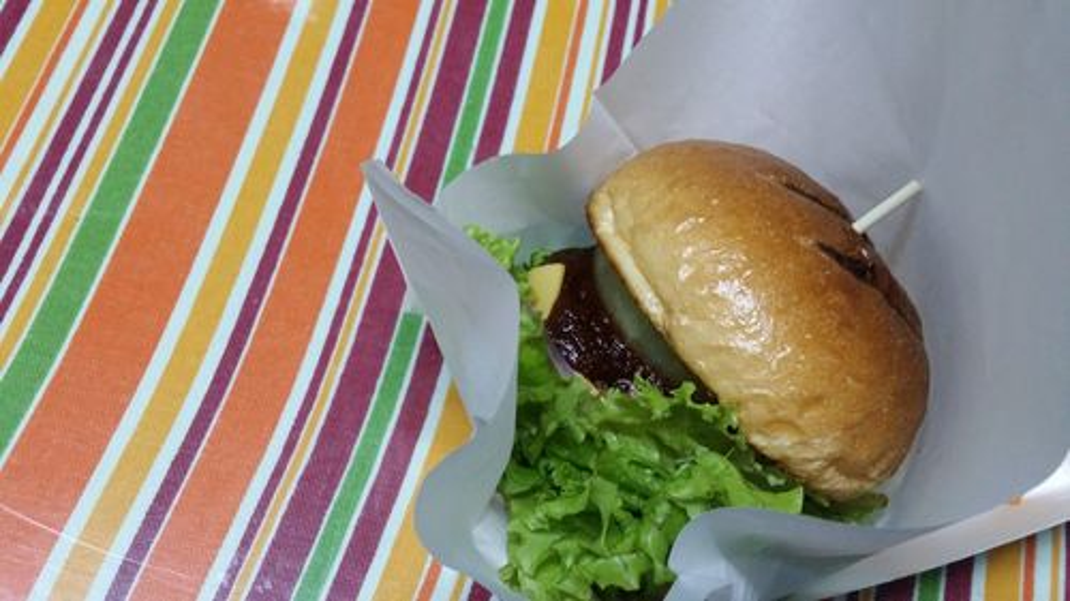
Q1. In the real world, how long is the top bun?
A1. ~10.3 cm

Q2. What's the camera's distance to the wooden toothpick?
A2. ~55.3 cm

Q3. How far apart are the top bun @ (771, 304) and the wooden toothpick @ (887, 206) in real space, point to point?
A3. ~5.9 cm

